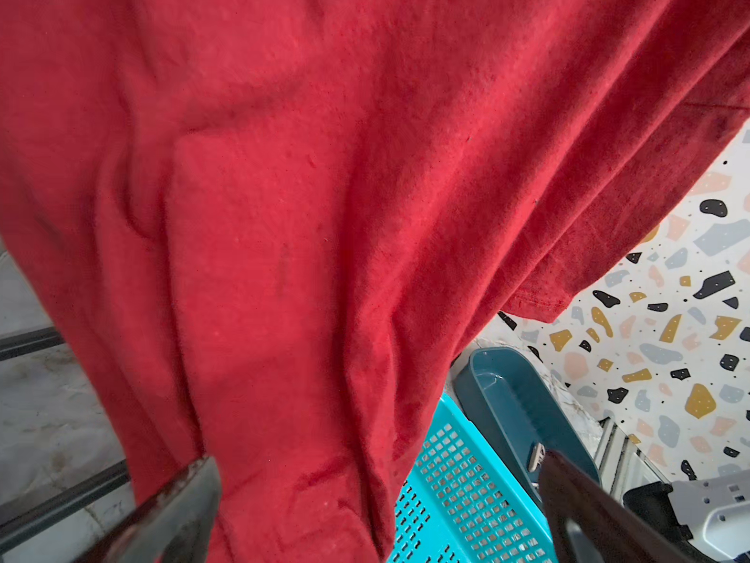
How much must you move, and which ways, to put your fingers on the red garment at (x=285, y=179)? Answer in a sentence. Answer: Reaching the red garment means the fingers travel 4.2 centimeters to the left, 6.4 centimeters up and 8.4 centimeters forward.
